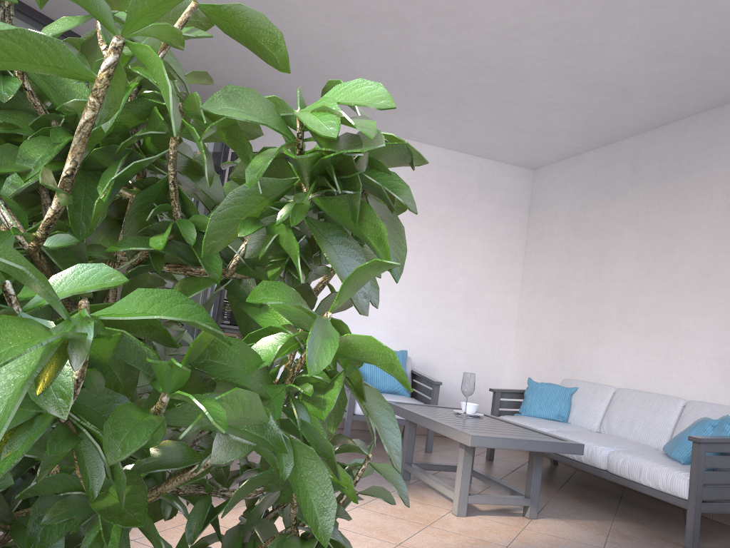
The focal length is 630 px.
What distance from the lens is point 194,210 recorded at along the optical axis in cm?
35

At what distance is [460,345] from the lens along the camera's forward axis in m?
6.45

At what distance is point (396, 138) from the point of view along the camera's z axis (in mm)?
312

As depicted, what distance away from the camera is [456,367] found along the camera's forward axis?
21.1 ft

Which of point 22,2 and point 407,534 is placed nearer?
point 407,534

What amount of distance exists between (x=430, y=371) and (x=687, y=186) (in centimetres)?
287

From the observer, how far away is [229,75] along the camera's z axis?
5.31 meters

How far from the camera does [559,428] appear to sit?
15.8 feet

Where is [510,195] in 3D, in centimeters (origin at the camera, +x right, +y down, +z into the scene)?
(154, -83, 672)

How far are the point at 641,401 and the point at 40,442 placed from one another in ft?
16.1

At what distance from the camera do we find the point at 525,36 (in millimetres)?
4000

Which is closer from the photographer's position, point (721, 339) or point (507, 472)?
point (721, 339)

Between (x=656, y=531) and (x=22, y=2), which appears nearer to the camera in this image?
(x=656, y=531)

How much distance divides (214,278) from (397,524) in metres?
3.07

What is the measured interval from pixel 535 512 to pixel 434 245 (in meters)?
3.27

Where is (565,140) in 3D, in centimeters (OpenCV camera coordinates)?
(184, -122, 580)

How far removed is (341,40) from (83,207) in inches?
171

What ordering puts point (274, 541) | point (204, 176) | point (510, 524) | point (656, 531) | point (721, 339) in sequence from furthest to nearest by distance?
point (721, 339) → point (656, 531) → point (510, 524) → point (274, 541) → point (204, 176)

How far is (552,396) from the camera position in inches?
207

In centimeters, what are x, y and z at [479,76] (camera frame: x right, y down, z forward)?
(85, -146, 467)

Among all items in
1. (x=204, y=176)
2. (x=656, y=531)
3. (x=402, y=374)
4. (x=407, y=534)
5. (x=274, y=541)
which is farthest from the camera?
(x=656, y=531)

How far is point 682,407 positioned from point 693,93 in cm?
220

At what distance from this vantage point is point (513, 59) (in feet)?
14.2
